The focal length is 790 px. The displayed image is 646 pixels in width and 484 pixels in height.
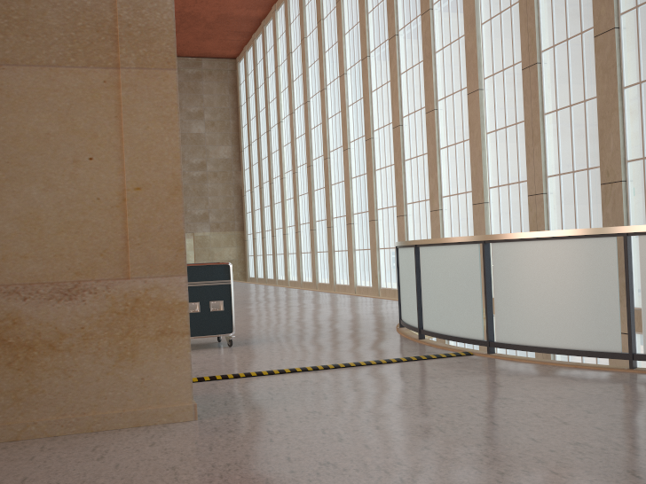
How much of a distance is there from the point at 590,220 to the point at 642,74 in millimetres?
3770

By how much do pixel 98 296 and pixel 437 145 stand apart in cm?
2082

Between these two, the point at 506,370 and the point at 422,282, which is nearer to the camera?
the point at 506,370

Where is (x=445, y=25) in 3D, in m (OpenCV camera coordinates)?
(4.13, -7.34, 26.51)

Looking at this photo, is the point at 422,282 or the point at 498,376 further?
the point at 422,282

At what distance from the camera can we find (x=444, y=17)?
1045 inches

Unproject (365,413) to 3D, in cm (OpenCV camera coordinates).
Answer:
(42, 171, 777)

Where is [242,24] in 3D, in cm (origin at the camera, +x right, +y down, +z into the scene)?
(-538, -1468, 5364)

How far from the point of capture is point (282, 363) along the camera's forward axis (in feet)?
38.7

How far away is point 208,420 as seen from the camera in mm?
7870

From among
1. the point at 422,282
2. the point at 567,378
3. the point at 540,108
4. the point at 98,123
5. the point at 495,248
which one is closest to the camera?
the point at 98,123

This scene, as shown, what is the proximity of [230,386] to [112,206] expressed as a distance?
3106 millimetres

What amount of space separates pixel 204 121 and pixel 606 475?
5903 centimetres

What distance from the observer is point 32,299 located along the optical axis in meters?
7.57

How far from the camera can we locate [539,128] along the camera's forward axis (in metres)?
20.8

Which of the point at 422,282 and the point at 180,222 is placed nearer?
the point at 180,222

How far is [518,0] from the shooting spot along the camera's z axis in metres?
21.6

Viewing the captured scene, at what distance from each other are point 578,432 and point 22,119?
5.80 m

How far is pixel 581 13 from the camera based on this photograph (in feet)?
62.4

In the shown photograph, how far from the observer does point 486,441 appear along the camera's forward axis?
6382 millimetres

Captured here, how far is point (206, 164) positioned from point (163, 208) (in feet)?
180

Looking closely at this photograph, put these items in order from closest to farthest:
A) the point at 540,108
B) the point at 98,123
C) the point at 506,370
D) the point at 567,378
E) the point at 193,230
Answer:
the point at 98,123
the point at 567,378
the point at 506,370
the point at 540,108
the point at 193,230

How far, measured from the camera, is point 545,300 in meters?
10.4
